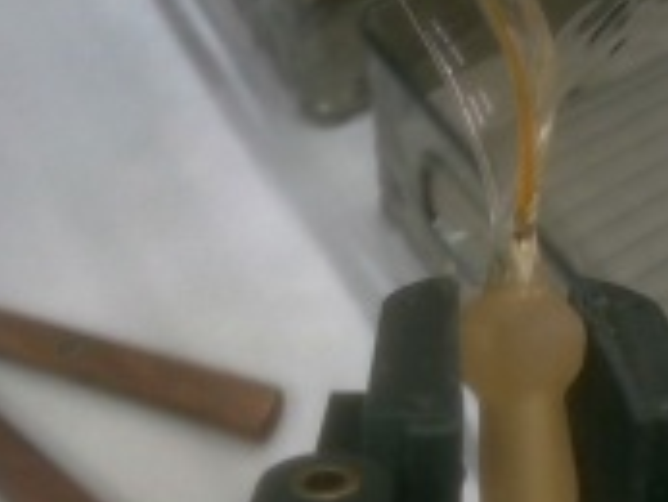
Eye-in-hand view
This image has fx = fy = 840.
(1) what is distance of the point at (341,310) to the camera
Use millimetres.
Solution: 252 millimetres
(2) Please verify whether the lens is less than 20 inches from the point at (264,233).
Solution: Yes
